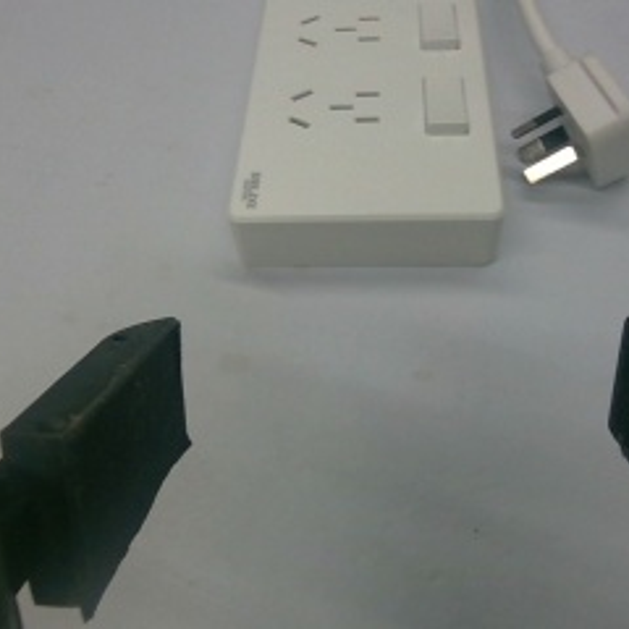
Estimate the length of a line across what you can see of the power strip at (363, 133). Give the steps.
Actual span ≈ 8.2 cm
Edges: (245, 133), (491, 133)
Span in pixels = 491 − 245 = 246 px
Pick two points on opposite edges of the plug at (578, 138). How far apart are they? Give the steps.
Actual span ≈ 4.0 cm
Edges: (557, 68), (593, 183)
Span in pixels = √((593 − 557)² + (183 − 68)²) = 121 px
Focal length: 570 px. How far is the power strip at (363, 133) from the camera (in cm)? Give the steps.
Depth = focal length × actual span ÷ span in pixels = 570 × 8.2 ÷ 246 = 19.0 cm
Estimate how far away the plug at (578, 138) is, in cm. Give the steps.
Depth = focal length × actual span ÷ span in pixels = 570 × 4.0 ÷ 121 = 18.8 cm
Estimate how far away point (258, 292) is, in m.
0.190
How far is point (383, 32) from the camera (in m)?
0.218
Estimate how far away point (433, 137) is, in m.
0.187
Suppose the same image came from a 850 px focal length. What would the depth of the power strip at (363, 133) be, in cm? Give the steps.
Depth = focal length × actual span ÷ span in pixels = 850 × 8.2 ÷ 246 = 28.3 cm
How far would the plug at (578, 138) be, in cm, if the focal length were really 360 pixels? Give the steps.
Depth = focal length × actual span ÷ span in pixels = 360 × 4.0 ÷ 121 = 11.9 cm
